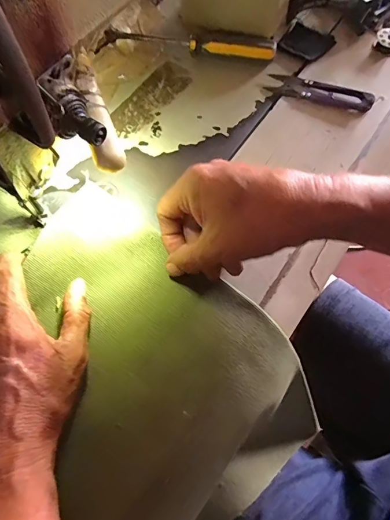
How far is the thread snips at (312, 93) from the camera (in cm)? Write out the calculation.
Edge pixels: (264, 86), (370, 108)
Real span parallel to the image plane: about 10.4 cm
Span in the image = sqrt((370 - 264)^2 + (108 - 86)^2) = 108 px
Focal length: about 390 px
Depth = focal length * real span / span in the image = 390 * 10.4 / 108 = 37.6 cm
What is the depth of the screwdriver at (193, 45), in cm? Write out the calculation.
Edge pixels: (116, 39), (276, 50)
Real span parallel to the image plane: about 16.0 cm
Span in the image = sqrt((276 - 116)^2 + (50 - 39)^2) = 160 px
Depth = focal length * real span / span in the image = 390 * 16.0 / 160 = 39.0 cm
